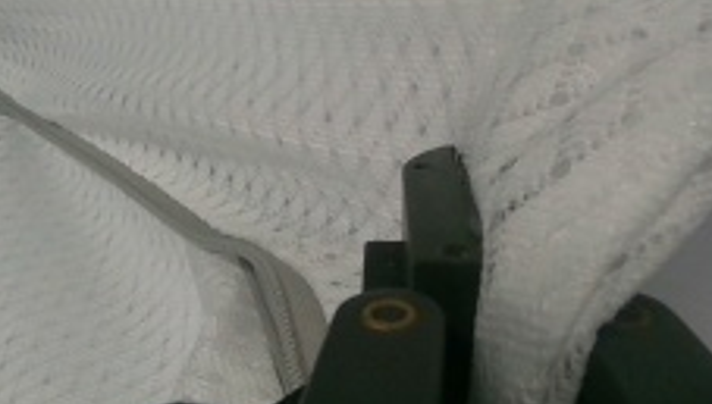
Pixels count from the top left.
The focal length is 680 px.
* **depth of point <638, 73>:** 9.1 centimeters
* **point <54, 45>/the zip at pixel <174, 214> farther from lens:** Point <54, 45>
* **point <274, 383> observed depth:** 14.8 centimeters
